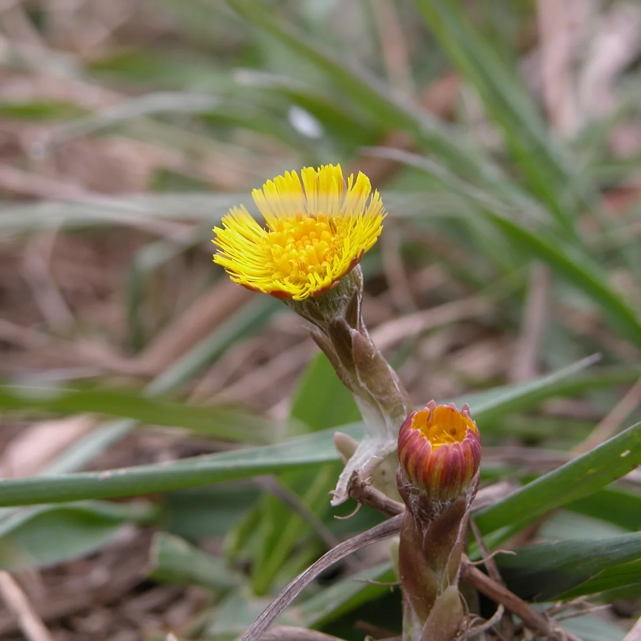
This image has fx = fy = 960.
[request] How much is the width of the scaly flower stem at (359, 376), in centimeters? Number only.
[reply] 0.7
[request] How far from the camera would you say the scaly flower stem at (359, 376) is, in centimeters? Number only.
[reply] 13.7
